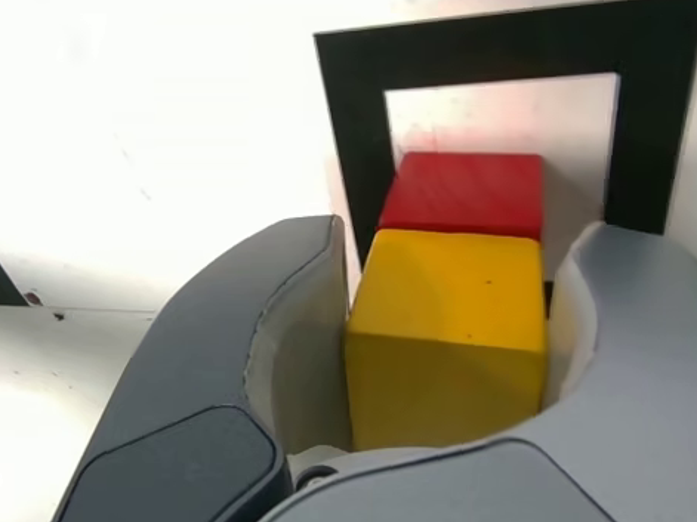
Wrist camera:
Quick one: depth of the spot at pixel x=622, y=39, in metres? 0.145 m
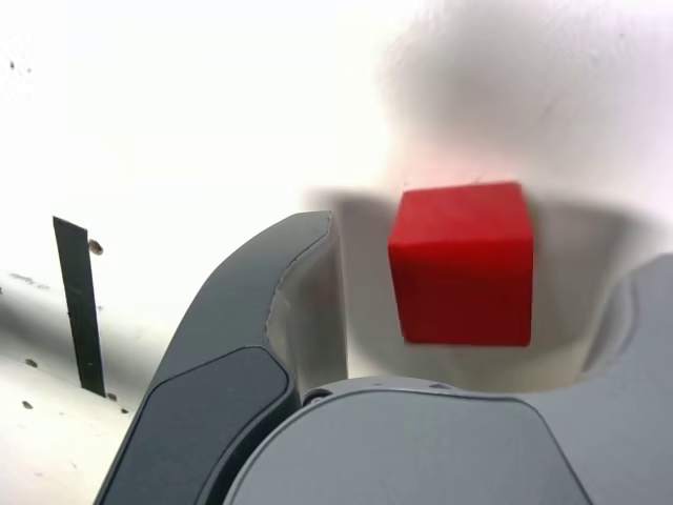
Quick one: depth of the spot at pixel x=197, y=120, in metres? 0.159 m
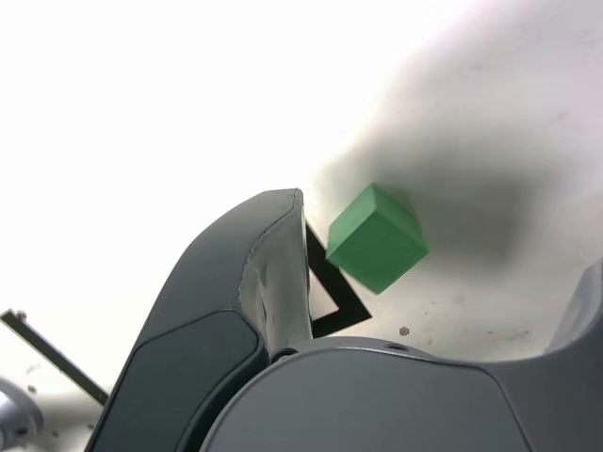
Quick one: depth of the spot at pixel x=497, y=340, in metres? 0.265 m
